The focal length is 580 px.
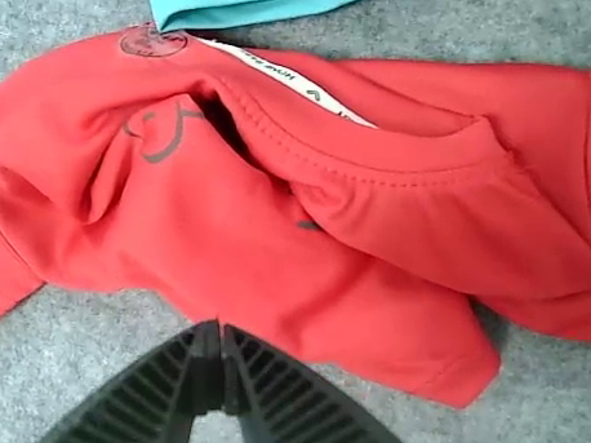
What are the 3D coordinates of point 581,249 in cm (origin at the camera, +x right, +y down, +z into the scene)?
(9.1, 0.9, 19.5)

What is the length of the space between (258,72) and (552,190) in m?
0.104

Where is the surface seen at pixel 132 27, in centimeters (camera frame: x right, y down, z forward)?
(-6.3, -7.5, 22.5)

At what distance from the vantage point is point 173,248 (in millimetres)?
188

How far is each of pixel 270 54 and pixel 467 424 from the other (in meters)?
0.156

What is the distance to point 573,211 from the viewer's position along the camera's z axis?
7.79 inches

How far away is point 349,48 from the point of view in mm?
227

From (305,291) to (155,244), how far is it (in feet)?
0.171

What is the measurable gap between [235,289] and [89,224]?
0.213 feet

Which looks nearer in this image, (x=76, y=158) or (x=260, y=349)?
(x=260, y=349)

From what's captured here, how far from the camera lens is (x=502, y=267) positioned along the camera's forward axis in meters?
0.194

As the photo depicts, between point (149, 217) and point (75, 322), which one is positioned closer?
point (149, 217)

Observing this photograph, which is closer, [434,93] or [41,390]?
[434,93]

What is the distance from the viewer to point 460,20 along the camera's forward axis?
0.727 ft

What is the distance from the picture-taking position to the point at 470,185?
0.189m

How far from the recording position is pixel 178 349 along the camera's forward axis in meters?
0.120

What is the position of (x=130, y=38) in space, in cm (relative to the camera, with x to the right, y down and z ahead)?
(-6.1, -6.8, 21.6)

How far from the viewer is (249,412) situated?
0.338ft

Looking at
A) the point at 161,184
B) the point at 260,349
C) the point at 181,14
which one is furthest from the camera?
the point at 181,14

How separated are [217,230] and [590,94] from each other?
0.130 m

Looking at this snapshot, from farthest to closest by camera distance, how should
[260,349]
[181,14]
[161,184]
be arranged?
[181,14] → [161,184] → [260,349]

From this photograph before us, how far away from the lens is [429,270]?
0.635 feet

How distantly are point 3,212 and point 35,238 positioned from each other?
1.6 centimetres
